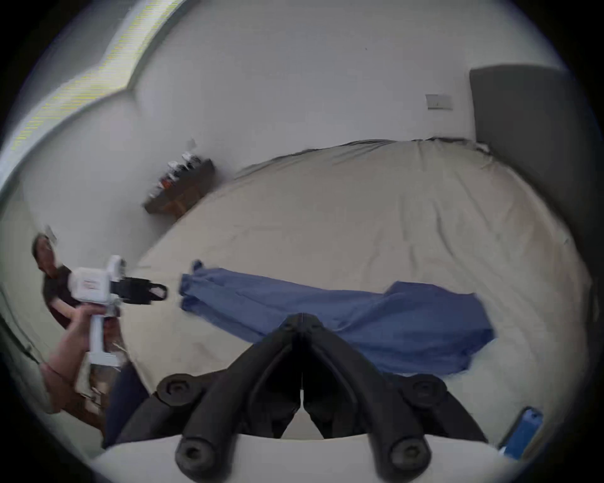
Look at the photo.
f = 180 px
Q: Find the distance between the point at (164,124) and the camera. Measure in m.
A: Looks like 1.369 meters.
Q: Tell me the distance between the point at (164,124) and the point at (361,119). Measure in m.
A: ~2.111 meters
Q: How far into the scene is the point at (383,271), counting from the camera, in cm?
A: 31.5 centimeters or so.
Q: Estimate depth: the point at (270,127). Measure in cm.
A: Roughly 117.9 centimeters.
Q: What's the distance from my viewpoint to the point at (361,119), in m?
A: Estimated at 0.939 meters.
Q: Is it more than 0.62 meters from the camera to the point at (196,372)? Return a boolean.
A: False
